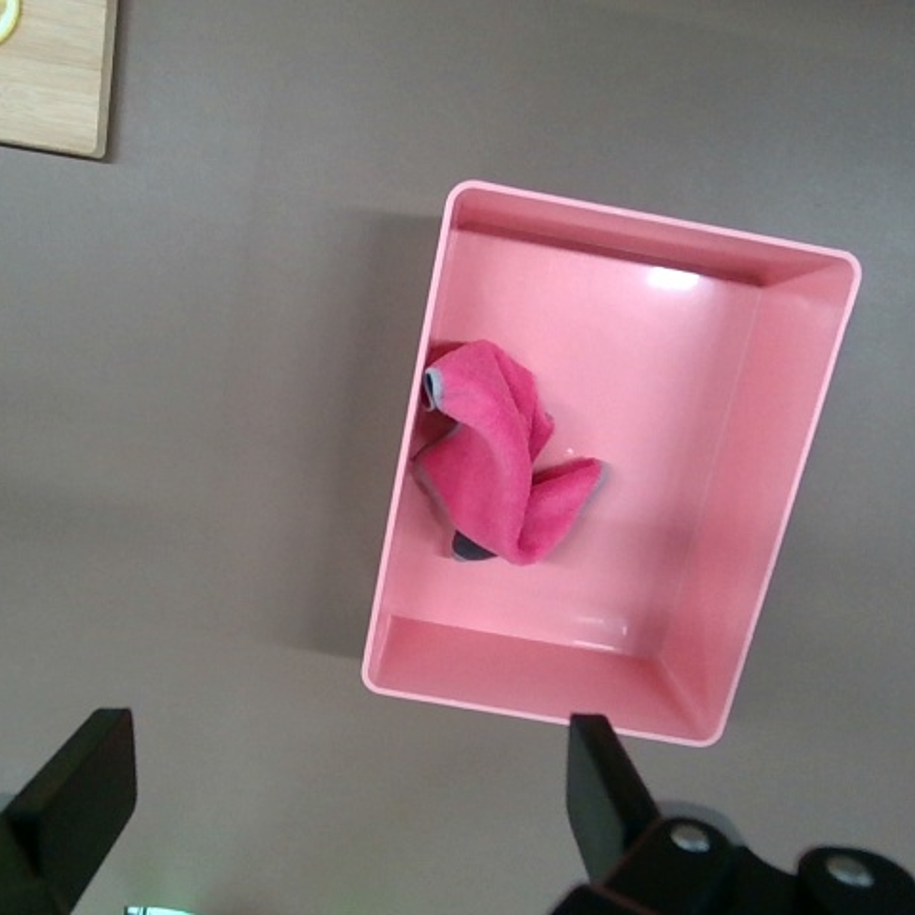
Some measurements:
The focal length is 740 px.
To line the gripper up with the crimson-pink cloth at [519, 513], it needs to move four inches right.
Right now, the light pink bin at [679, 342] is seventeen inches from the gripper tips.
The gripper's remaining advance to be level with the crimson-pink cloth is thirteen inches.
